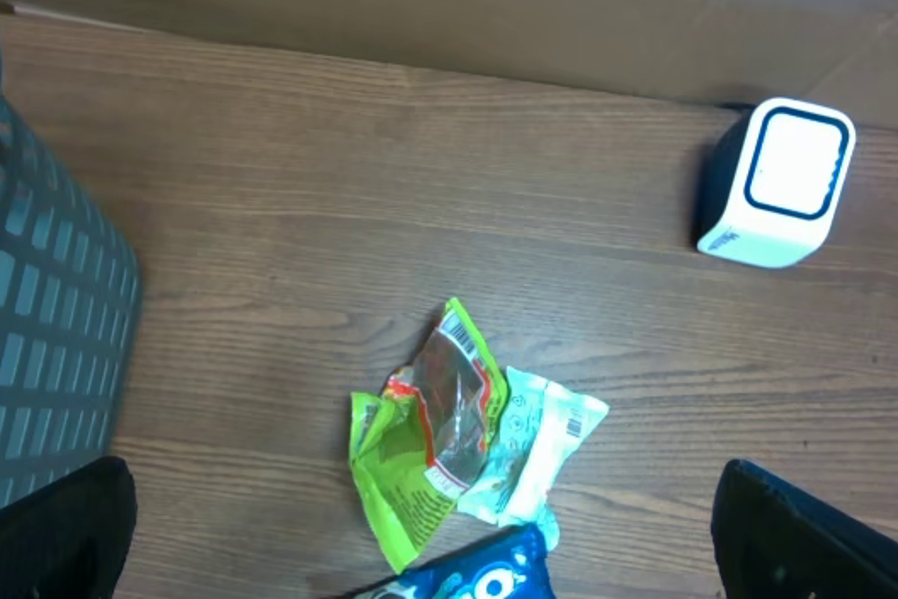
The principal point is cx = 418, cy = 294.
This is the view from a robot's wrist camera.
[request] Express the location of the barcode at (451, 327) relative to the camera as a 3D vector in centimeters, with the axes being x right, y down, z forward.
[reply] [2.6, 2.5, 43.1]
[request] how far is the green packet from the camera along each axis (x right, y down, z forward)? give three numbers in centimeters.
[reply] [0.4, 9.8, 40.8]
